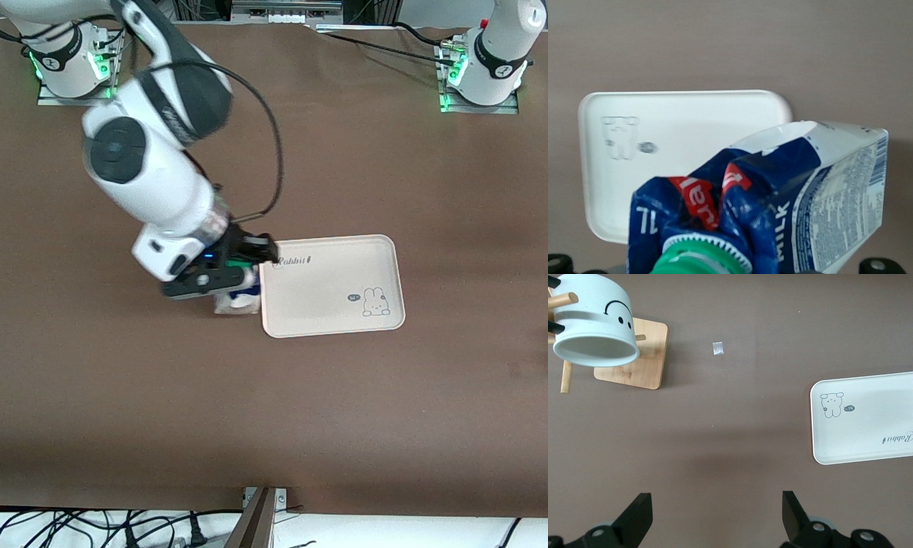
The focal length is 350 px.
Q1. Do you think the spot at [776, 29] or the milk located at [762, 216] is closer to the camera?
A1. The milk located at [762, 216]

Q2. delta depth the spot at [607, 120] vs the spot at [863, 75] (cm)? No need to be exact.
A2. 13 cm

Q3. For the spot at [841, 176] and the spot at [740, 266], which is farther from the camera?
A3. The spot at [841, 176]

